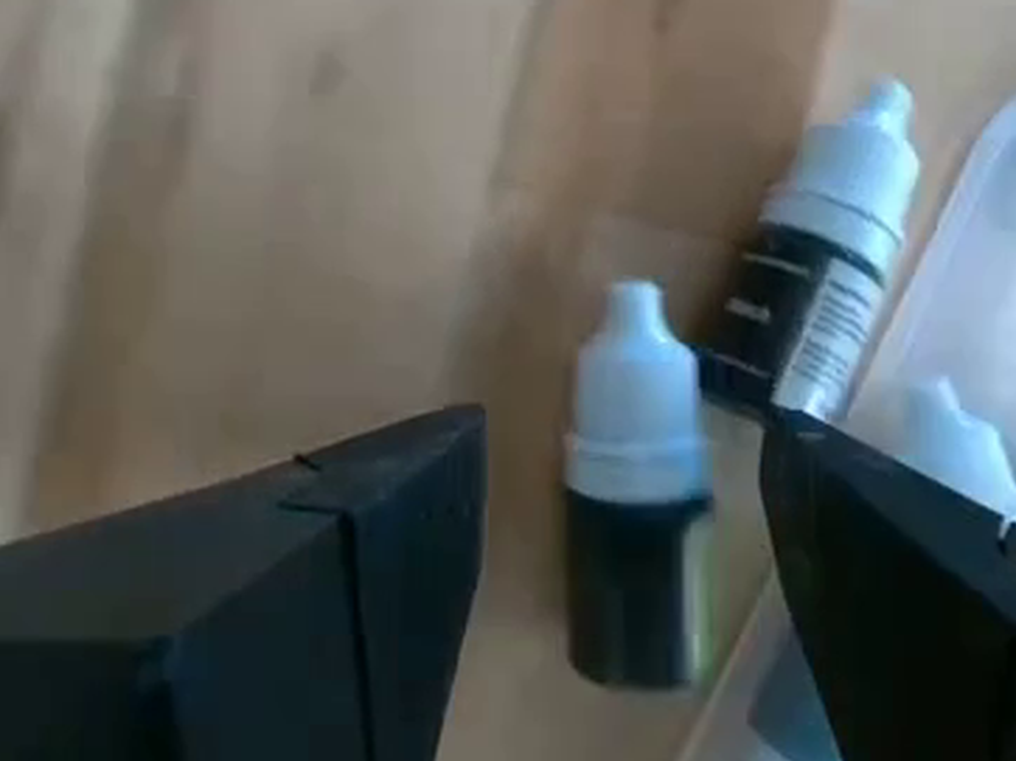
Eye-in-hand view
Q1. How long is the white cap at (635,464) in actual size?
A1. The true length of the white cap at (635,464), not its pixel size, is 2.4 cm.

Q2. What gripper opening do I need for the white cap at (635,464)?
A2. Width-wise, the white cap at (635,464) comes in at 1.4 cm.

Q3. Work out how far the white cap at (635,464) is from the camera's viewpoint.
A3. From where the picture was taken, the white cap at (635,464) is about 10.0 cm away.

